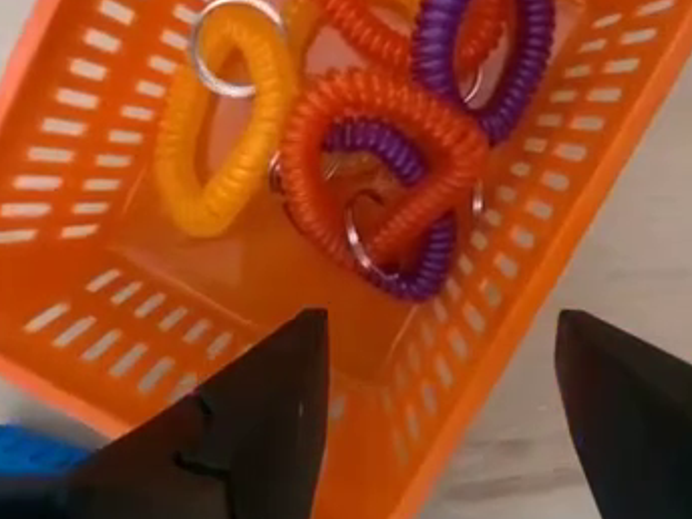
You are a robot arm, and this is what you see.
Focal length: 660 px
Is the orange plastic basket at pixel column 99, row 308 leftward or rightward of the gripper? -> left
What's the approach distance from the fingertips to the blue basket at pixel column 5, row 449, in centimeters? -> 5 centimeters
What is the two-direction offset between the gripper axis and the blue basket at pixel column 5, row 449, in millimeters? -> 116 millimeters left; 64 millimeters down
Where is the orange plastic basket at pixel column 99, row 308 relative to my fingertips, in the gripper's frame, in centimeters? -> 8 centimeters left; 2 centimeters down; 5 centimeters forward
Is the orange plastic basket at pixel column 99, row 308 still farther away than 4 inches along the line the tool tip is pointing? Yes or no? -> no
